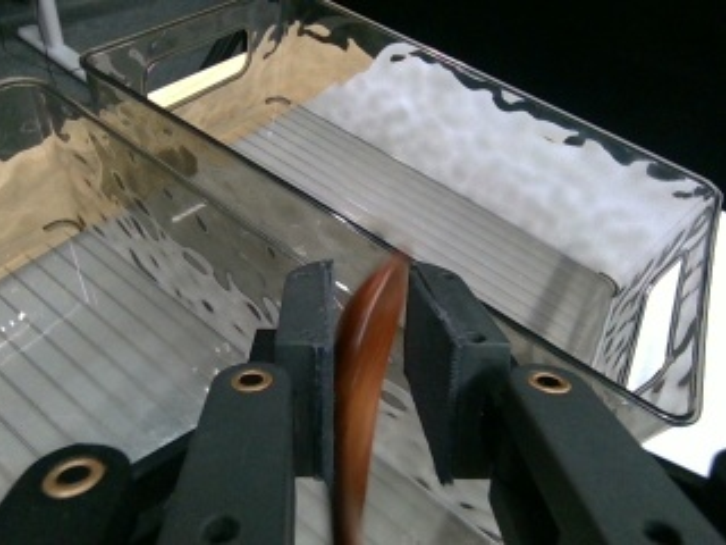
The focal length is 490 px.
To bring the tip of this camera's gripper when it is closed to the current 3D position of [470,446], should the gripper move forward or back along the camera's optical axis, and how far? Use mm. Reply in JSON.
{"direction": "back", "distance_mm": 35}

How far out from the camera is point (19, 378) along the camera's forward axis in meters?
0.180

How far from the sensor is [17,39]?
4.779 feet

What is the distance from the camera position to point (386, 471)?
7.59 inches

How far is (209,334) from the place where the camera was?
0.212 meters

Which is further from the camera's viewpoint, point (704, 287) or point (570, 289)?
point (570, 289)

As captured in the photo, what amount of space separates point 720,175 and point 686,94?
0.254ft

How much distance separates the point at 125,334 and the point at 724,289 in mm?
344

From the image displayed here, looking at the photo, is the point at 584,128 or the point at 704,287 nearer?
the point at 704,287

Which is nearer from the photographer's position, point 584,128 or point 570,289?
point 584,128

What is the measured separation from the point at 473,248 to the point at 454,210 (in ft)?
0.104

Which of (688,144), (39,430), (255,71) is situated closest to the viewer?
(39,430)

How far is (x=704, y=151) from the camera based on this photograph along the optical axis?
0.448 metres

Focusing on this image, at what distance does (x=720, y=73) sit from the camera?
1.370ft

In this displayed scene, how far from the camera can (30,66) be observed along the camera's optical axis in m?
1.389

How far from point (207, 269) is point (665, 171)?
223 millimetres

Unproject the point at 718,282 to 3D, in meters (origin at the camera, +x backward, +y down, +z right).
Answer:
(-0.322, 0.006, 0.220)

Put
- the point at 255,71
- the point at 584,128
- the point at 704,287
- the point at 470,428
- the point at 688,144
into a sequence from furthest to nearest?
the point at 688,144 → the point at 255,71 → the point at 584,128 → the point at 704,287 → the point at 470,428

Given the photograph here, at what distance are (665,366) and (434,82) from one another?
18.7 cm

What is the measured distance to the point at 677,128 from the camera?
45.2 centimetres

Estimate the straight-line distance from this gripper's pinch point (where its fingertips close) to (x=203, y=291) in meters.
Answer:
0.110

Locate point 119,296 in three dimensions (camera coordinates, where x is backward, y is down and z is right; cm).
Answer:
(-21.3, 1.1, -11.0)

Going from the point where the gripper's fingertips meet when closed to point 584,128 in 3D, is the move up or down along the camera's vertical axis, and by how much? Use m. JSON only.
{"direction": "up", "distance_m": 0.081}

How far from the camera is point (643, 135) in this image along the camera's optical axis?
0.466 metres

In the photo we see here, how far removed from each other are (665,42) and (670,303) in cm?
31.6

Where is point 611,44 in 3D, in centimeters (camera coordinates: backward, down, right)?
(-44.3, -19.8, 21.5)

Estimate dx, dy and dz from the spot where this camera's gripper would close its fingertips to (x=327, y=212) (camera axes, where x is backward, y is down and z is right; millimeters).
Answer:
(-56, -28, -14)
